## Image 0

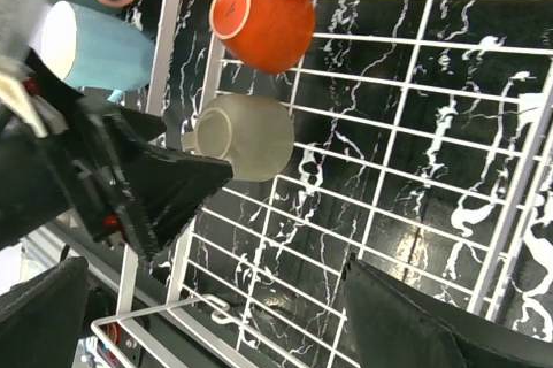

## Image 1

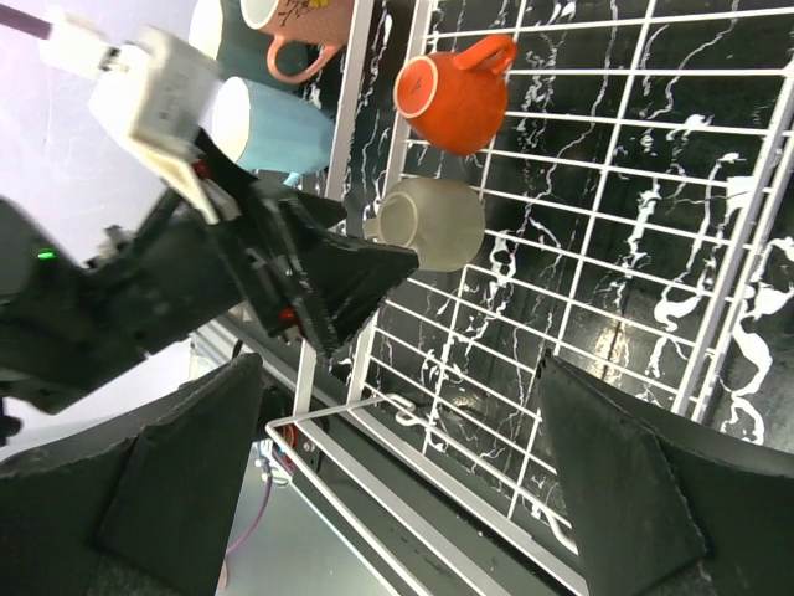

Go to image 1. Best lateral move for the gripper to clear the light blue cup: right.
